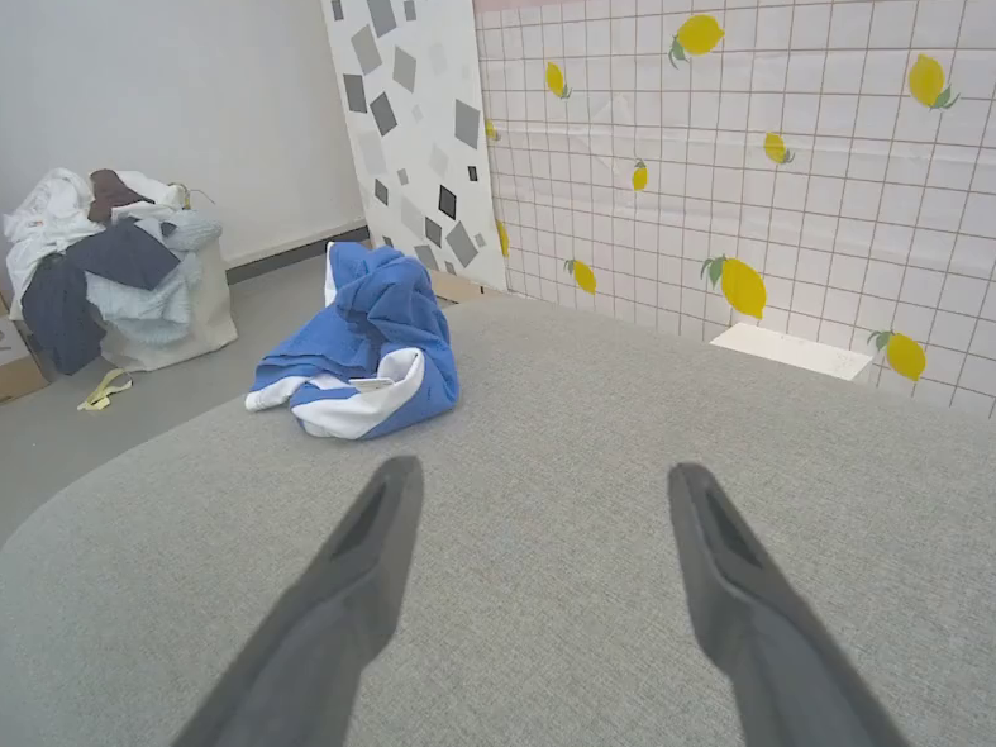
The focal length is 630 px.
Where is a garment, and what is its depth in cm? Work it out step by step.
Pixel: (58, 318)
Edges: (39, 267), (86, 362)
Apparent size = sqrt((86 - 39)^2 + (362 - 267)^2) = 106 px
Real size: about 22.2 cm
Distance = focal length * real size / apparent size = 630 * 22.2 / 106 = 131.9 cm
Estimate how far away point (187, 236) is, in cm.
138.4
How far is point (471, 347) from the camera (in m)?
0.55
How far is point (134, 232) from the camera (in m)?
1.30
